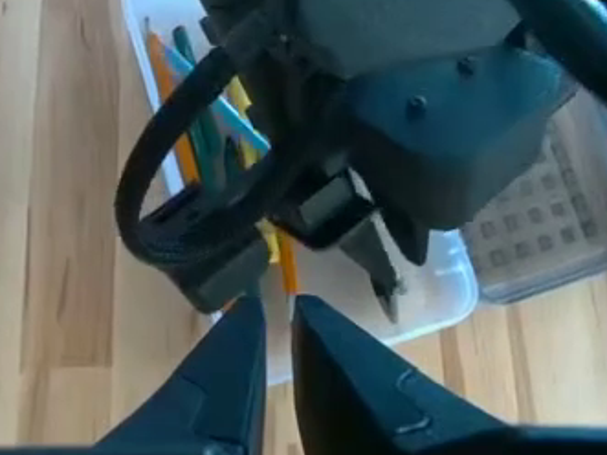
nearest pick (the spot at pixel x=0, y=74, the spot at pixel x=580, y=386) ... the spot at pixel x=0, y=74
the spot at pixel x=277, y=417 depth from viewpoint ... 305 mm
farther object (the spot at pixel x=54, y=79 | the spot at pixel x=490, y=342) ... the spot at pixel x=490, y=342
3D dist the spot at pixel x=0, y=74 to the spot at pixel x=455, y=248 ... 254 mm
